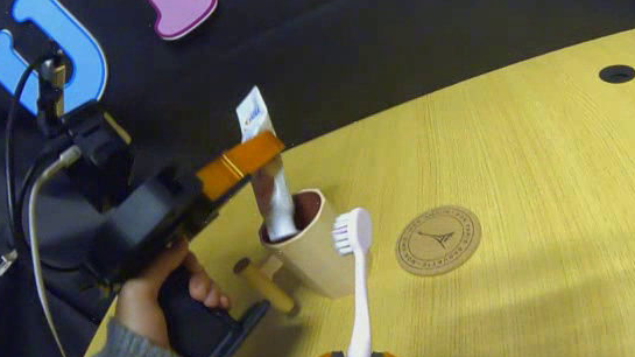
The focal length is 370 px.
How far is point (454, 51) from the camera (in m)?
0.533
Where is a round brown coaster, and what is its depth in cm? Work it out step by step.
Location: (438, 239)
Edges: (397, 261), (478, 221)
Span in pixels = sqrt((478 - 397)^2 + (261 - 221)^2) = 90 px
Actual span ≈ 8.9 cm
Distance from the camera = focal length * actual span / span in pixels = 370 * 8.9 / 90 = 36.6 cm
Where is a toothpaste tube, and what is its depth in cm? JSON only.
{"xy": [275, 201], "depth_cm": 31.6}
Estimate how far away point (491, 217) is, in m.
0.333
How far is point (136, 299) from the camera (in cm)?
20.2
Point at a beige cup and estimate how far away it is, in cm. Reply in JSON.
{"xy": [314, 250], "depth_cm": 30.9}
